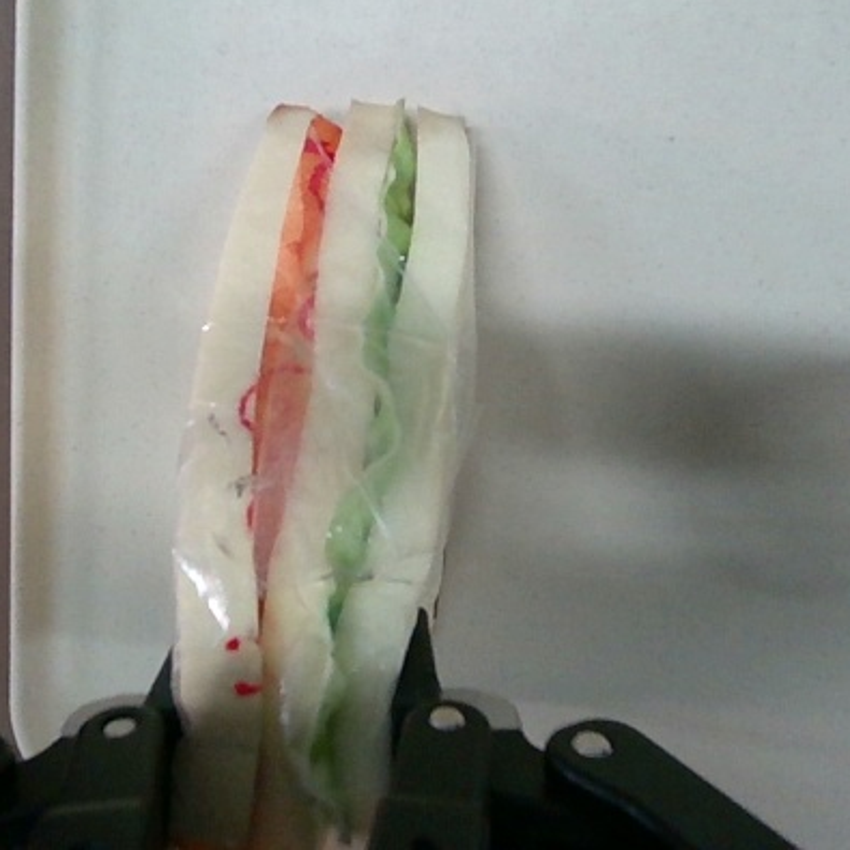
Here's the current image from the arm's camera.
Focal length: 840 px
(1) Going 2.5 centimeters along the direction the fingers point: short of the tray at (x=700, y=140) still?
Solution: yes
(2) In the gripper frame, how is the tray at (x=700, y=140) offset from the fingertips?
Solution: Go 3.5 inches to the right, 3.7 inches up and 1.5 inches forward.
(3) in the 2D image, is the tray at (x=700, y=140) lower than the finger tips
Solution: No.
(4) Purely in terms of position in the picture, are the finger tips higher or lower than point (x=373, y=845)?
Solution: In the picture, the finger tips appear higher than point (x=373, y=845).
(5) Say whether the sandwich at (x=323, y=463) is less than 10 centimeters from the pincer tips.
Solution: yes
